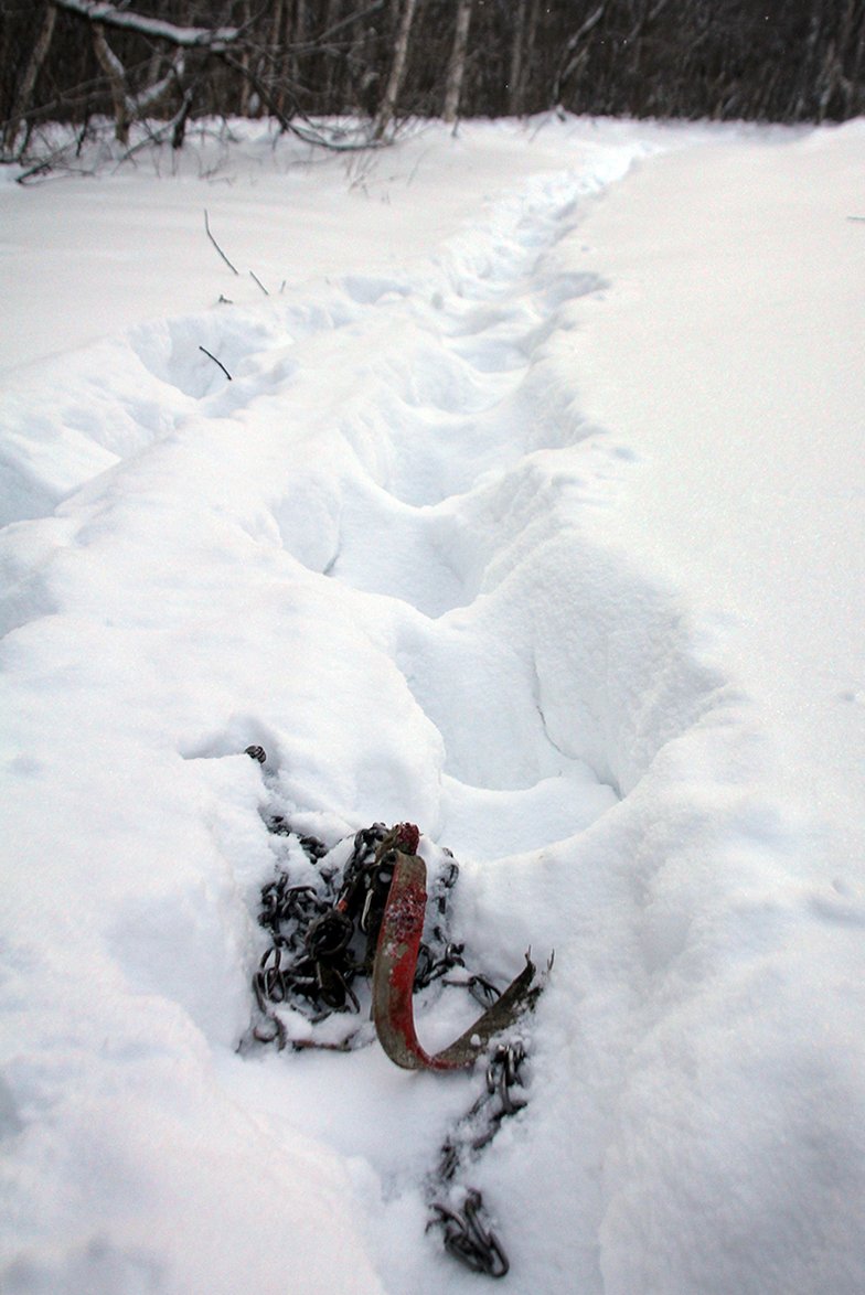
camera depth of the metal chain @ (463, 1145) = 1025 mm
pixel (532, 1105) observed depth = 1039 mm
Euclidean the metal chain @ (463, 1145)–pixel (594, 880) = 362 mm
pixel (23, 852) distance from lens = 1066 mm
line length pixel (532, 1105) to pixel (23, 852) = 709 mm
depth of pixel (594, 880) = 1148 mm
depth reading for pixel (441, 920) = 1181 mm
